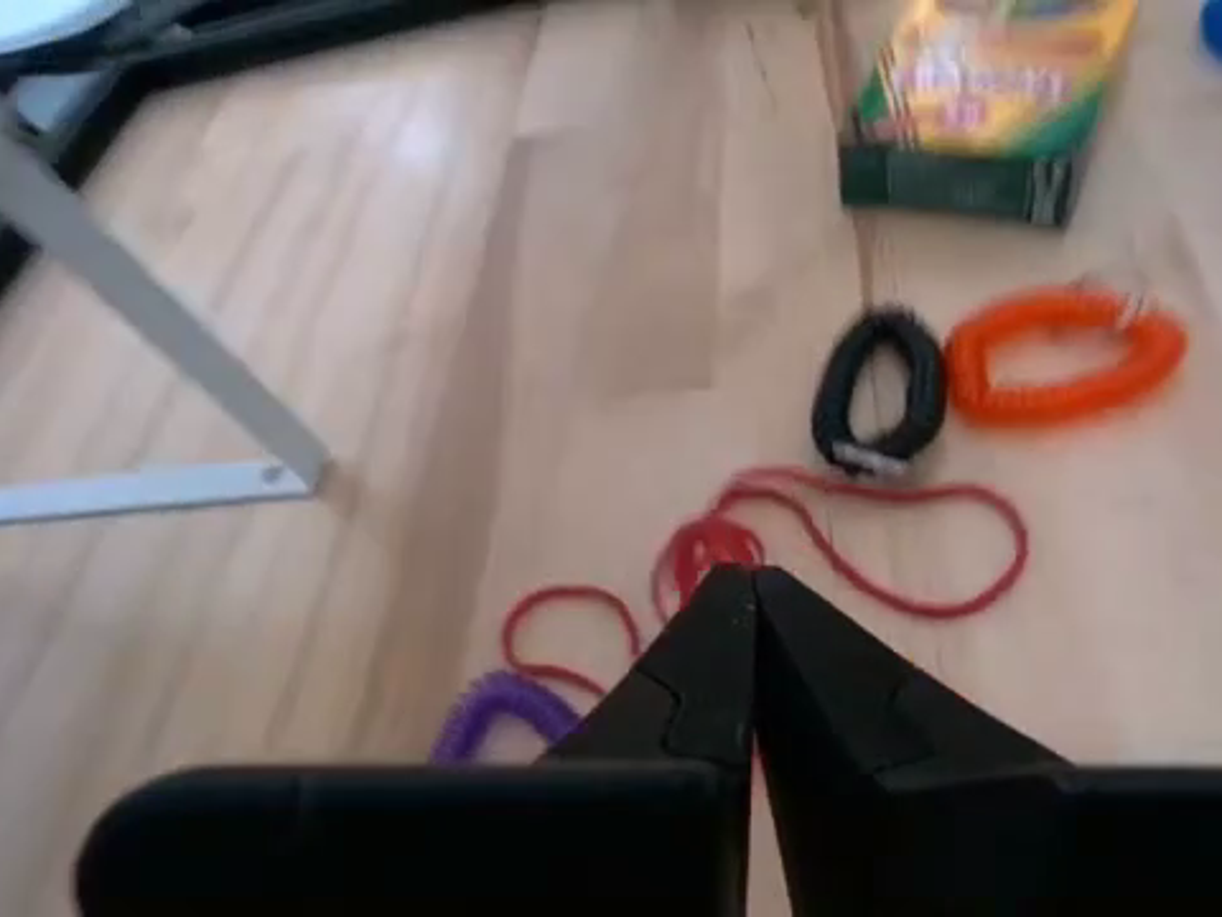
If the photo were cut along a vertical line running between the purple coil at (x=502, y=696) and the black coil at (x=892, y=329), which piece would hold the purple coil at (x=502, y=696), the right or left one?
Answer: Left
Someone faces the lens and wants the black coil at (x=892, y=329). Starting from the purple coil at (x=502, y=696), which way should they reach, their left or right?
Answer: Left
